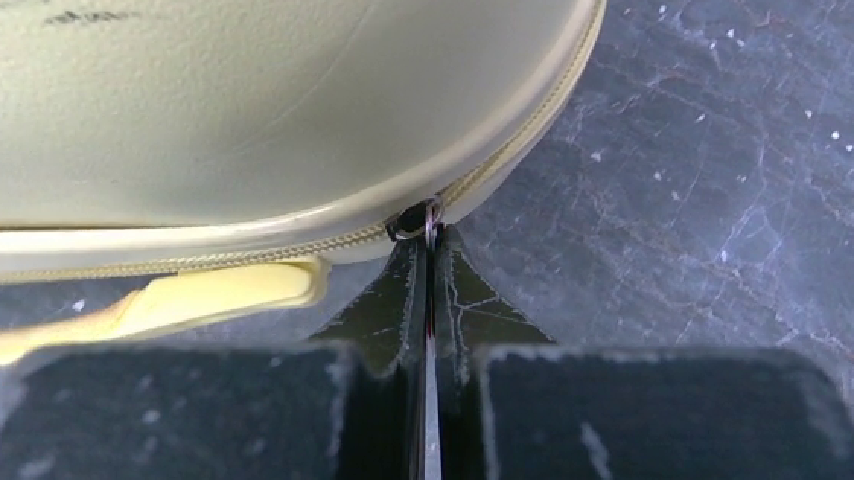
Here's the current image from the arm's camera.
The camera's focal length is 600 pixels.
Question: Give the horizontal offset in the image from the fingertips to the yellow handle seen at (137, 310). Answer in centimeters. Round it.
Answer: 8 cm to the left

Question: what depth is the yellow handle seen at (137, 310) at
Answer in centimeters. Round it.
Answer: 16 cm

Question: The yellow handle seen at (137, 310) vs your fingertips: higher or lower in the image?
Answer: lower

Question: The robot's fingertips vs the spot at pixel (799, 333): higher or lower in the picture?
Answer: higher

